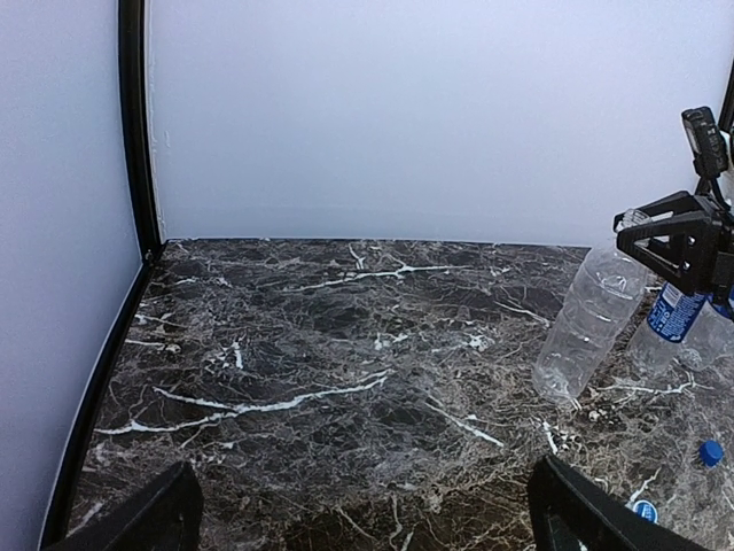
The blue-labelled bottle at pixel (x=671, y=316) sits 35 cm from the camera.
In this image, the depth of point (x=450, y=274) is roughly 56 cm.
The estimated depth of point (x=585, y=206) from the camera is 69 cm.
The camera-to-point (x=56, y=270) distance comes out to 31 cm.
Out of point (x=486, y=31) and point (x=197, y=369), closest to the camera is point (x=197, y=369).
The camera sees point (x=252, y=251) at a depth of 55 cm.
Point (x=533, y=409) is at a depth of 36 cm.
